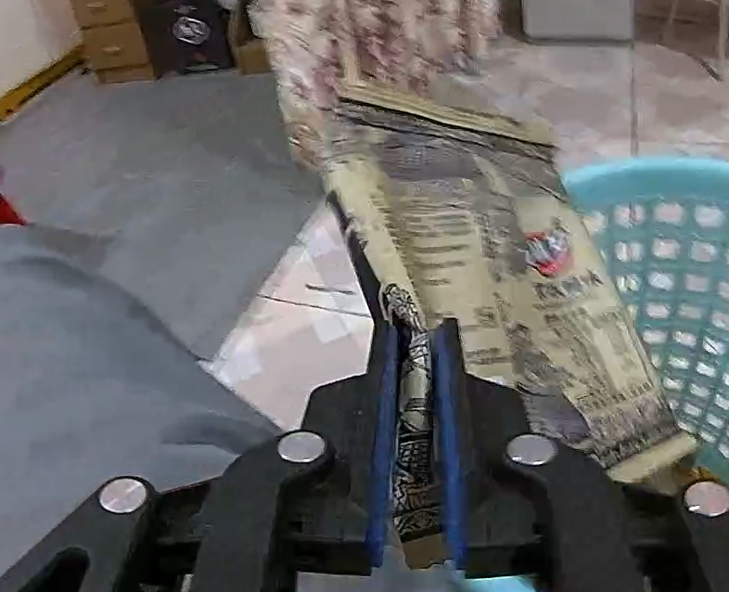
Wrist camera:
checking depth order, the surface at (104, 148) or the surface at (703, 205) nearer the camera? the surface at (703, 205)
Estimate depth: the surface at (661, 518). 2.7 inches
Between the surface at (131, 348) and the surface at (634, 262), how far is it? 11.4 inches
Which is further into the scene, the surface at (634, 262) or the surface at (504, 33)? the surface at (504, 33)
